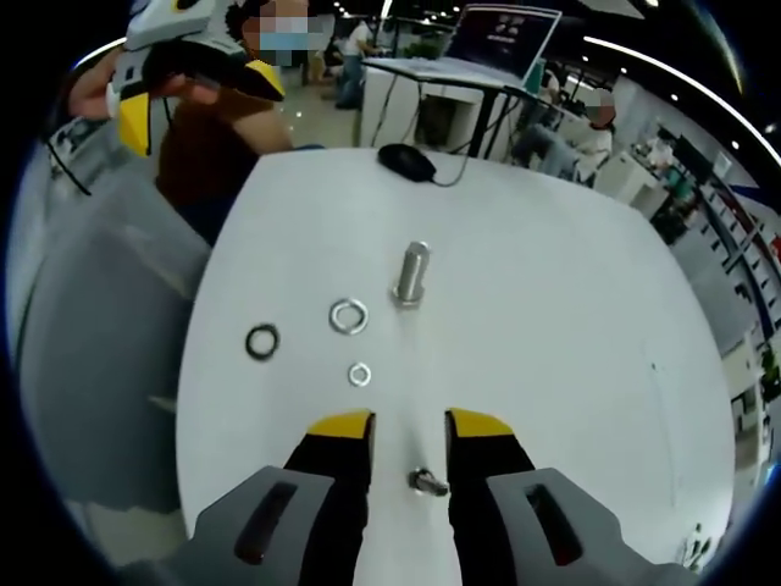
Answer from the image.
Input: When swapping the small washer @ (270, 329) and the silver metal bolt @ (408, 292), which object travels toward the right of the frame: the silver metal bolt @ (408, 292) or the small washer @ (270, 329)?
Output: The small washer
Input: Viewing this photo the right way up, on which side of the small washer @ (270, 329) does the silver metal bolt @ (408, 292) appear: left or right?
Output: Right
